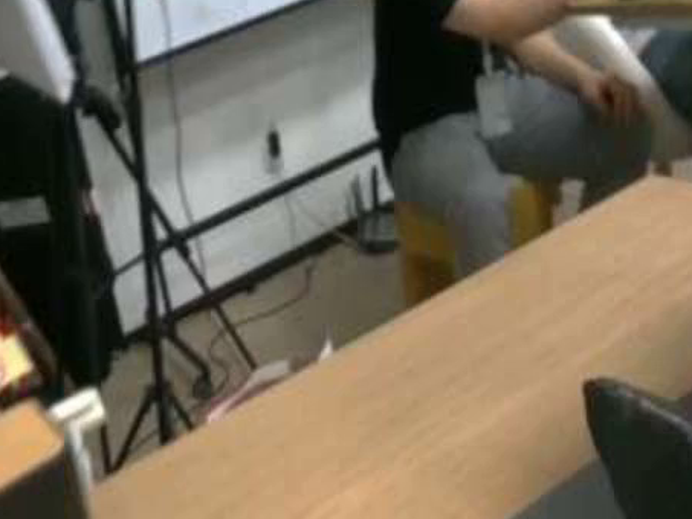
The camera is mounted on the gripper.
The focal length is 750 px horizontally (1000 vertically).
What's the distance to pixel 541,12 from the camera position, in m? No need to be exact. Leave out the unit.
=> 1.73
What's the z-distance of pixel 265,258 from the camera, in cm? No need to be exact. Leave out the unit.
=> 306
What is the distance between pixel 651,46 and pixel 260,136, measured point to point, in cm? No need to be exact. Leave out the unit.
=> 153
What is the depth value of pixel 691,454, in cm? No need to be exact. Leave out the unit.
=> 10
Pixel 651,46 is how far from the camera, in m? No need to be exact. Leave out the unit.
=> 1.83
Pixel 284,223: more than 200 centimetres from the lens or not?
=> Yes.
